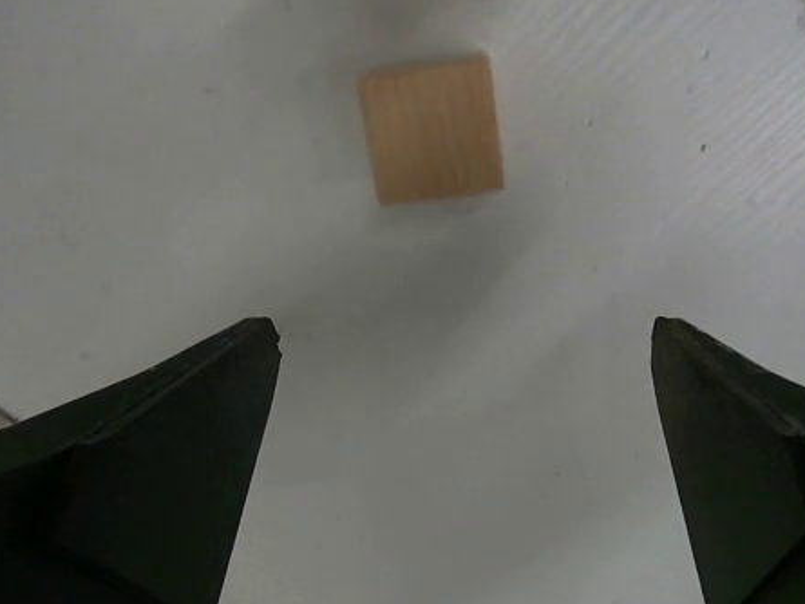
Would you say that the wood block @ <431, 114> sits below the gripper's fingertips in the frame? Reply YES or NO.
NO.
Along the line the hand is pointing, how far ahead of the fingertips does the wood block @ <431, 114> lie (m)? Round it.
0.04
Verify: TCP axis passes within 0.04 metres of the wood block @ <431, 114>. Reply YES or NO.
YES.
